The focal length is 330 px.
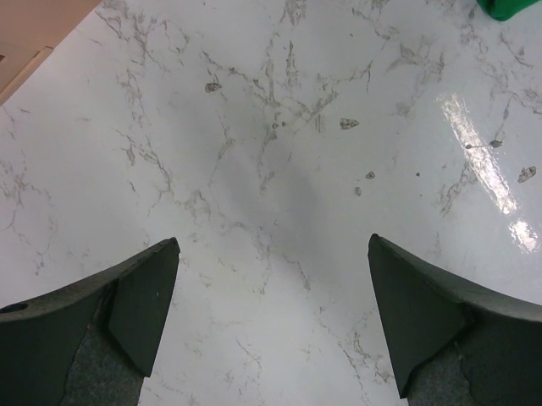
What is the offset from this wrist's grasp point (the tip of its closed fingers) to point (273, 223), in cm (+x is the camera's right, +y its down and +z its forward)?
(0.0, -0.6, 6.7)

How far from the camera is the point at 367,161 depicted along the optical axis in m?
0.198

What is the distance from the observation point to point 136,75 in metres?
0.209

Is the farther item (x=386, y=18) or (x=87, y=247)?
(x=87, y=247)

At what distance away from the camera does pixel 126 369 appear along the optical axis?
98 mm

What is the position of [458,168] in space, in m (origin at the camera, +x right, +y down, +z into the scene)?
(0.106, -0.021, 0.191)

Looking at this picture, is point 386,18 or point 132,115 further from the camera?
point 132,115

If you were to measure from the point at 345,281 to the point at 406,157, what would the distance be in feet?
0.285

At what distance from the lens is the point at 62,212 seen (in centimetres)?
24.0

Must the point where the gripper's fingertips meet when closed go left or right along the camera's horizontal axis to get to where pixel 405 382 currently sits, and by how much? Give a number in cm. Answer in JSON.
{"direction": "right", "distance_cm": 4.4}

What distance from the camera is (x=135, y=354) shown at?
0.104 m

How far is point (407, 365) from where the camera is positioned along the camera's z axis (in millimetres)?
106

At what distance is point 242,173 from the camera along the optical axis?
0.696 ft

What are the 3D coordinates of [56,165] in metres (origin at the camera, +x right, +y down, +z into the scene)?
(-0.155, -0.028, 0.233)

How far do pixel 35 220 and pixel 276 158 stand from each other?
0.619 ft

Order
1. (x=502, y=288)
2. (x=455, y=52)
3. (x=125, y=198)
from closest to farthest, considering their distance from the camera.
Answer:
(x=455, y=52), (x=502, y=288), (x=125, y=198)

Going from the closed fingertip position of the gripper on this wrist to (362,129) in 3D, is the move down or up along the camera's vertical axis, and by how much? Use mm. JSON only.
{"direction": "up", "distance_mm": 62}

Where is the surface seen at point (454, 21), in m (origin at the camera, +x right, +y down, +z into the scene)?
(0.095, -0.098, 0.175)

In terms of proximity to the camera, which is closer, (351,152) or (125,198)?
(351,152)

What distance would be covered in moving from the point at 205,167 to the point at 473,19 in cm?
17.3

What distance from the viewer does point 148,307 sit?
0.114 metres

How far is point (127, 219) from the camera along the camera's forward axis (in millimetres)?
233

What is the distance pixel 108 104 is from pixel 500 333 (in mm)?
235

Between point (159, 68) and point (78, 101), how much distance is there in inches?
2.47

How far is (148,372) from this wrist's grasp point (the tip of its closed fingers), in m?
0.068

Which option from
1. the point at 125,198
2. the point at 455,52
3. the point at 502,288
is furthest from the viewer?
the point at 125,198

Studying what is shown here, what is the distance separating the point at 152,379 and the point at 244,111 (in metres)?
0.218
